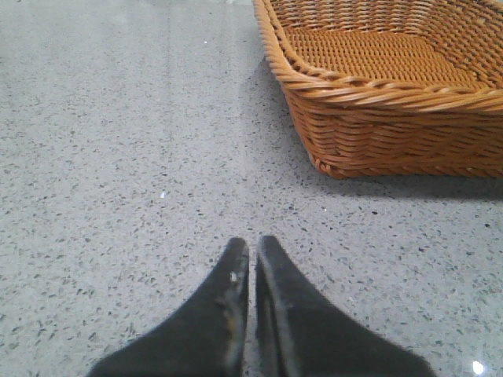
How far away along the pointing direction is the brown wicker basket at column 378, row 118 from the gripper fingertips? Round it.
The brown wicker basket at column 378, row 118: 8cm.
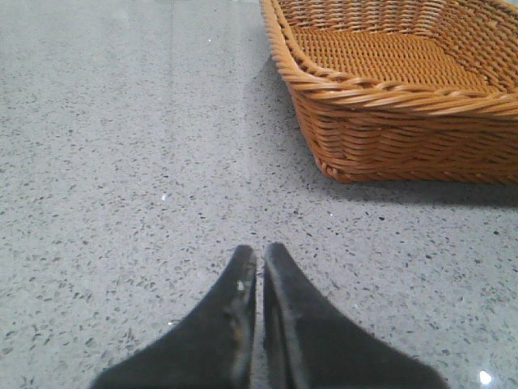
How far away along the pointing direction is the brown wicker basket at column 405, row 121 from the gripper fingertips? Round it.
The brown wicker basket at column 405, row 121: 8cm.
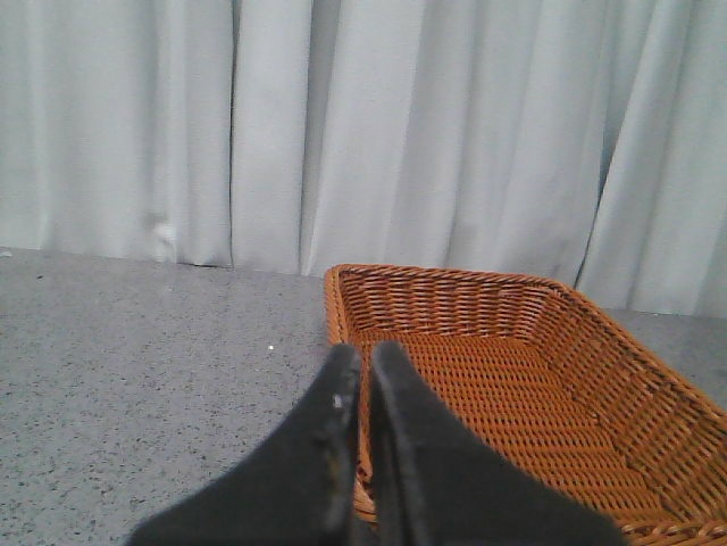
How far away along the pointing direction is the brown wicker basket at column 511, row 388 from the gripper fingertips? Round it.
The brown wicker basket at column 511, row 388: 29cm.
